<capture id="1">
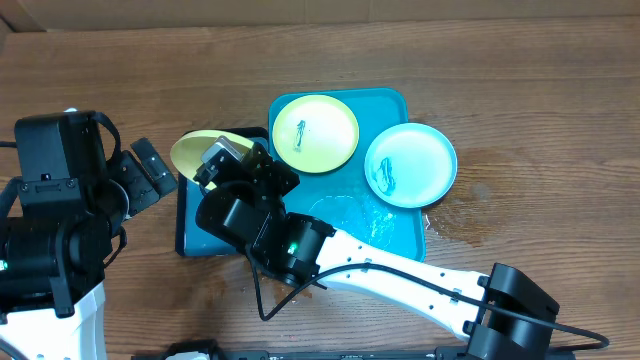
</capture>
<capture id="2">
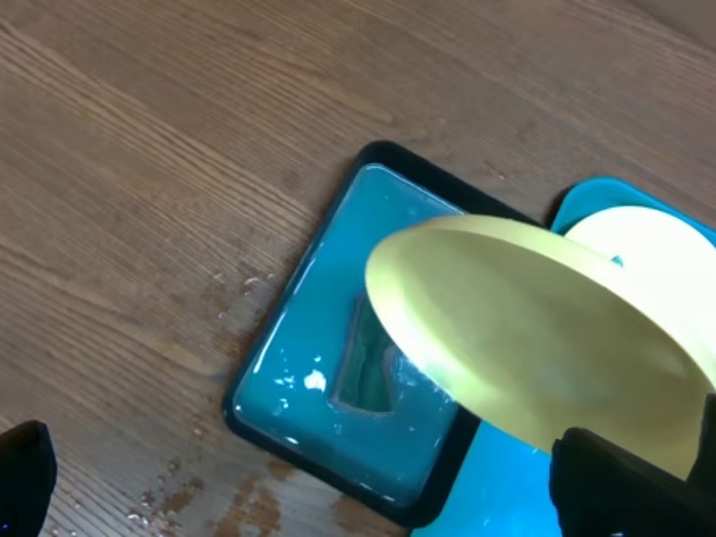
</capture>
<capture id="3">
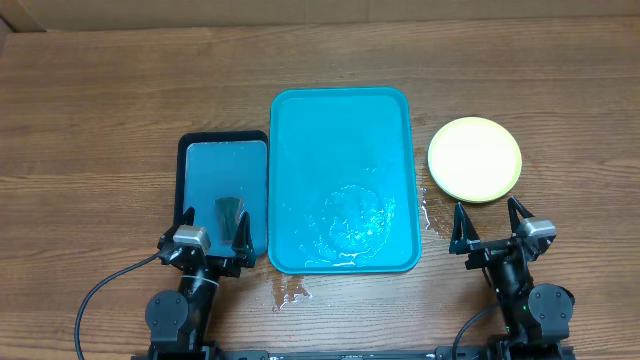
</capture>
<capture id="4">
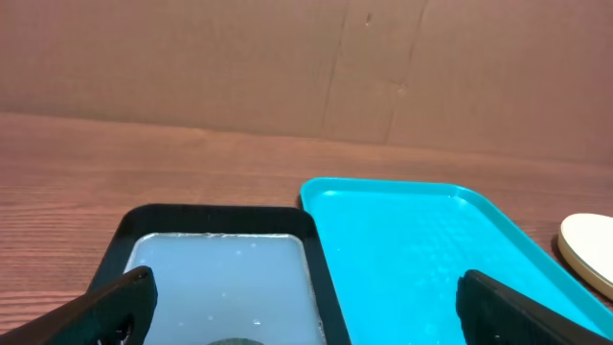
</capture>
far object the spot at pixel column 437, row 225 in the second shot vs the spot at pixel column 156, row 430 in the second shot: the spot at pixel column 156, row 430 in the second shot
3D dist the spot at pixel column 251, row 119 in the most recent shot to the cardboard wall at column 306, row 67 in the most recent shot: 144 millimeters
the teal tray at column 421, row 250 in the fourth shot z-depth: 379 millimeters
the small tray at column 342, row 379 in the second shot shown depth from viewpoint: 433 millimeters
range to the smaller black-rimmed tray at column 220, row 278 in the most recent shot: 294 millimeters
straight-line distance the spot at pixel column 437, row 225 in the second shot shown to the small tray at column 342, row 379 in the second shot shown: 224 millimeters
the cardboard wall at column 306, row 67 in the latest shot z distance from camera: 573 millimeters
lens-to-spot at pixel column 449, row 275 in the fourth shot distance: 349 millimeters
